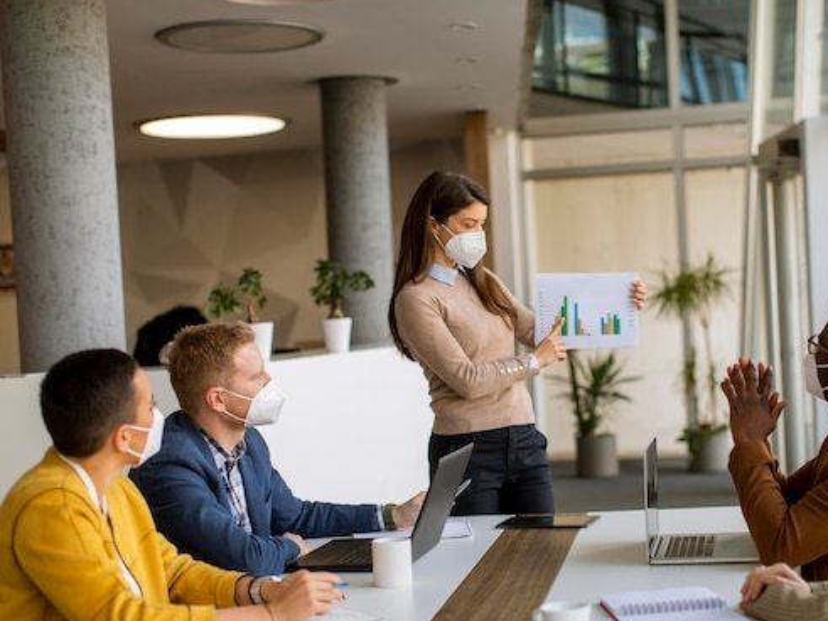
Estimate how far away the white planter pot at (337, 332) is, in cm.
743.0
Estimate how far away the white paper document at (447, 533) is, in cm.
341.2
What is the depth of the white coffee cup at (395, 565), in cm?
277.1
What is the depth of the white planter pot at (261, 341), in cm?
617.6
